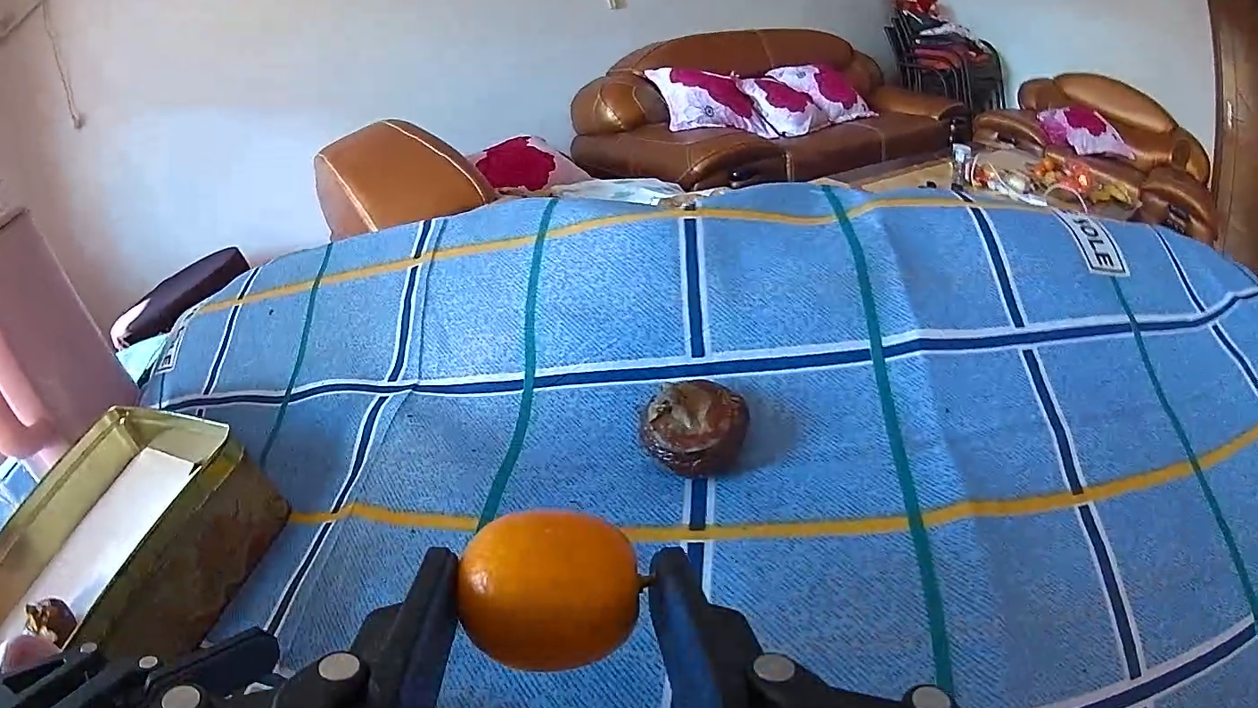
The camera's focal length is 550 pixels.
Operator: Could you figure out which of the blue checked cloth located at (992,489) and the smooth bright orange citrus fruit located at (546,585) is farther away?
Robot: the blue checked cloth
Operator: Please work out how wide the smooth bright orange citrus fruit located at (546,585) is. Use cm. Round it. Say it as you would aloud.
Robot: four centimetres
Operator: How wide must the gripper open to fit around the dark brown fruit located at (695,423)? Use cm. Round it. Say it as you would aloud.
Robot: four centimetres
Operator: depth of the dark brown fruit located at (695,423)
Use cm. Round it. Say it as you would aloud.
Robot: nineteen centimetres
